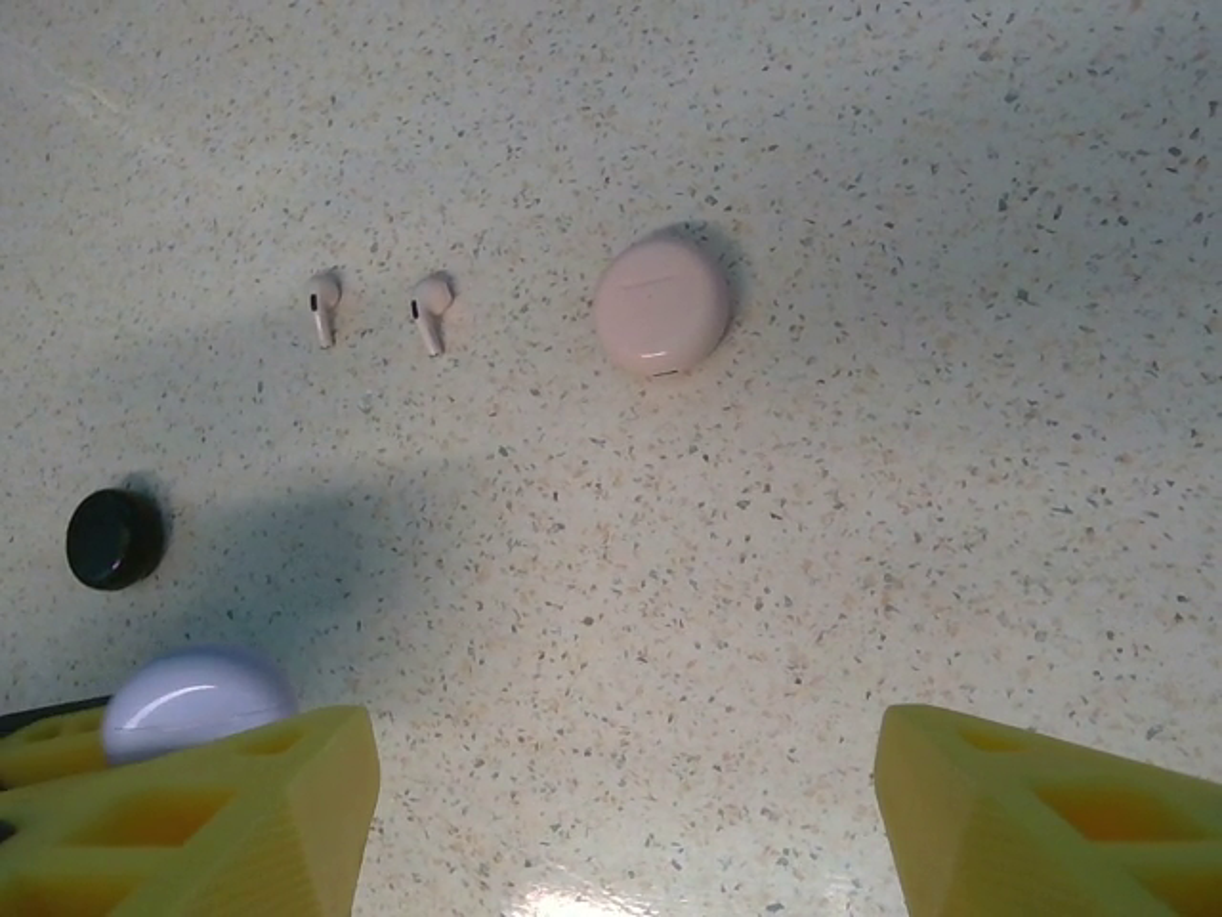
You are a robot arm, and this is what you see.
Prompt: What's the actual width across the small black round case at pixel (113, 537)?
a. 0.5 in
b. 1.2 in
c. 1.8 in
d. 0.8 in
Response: c

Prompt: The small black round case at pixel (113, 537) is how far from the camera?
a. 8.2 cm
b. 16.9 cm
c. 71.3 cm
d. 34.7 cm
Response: d

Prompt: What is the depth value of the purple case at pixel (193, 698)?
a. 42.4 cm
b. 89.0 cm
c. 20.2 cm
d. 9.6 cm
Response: c

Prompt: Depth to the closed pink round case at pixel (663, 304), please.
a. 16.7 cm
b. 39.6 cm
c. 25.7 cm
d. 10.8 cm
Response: c

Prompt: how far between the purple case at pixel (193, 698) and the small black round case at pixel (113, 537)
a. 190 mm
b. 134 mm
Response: a

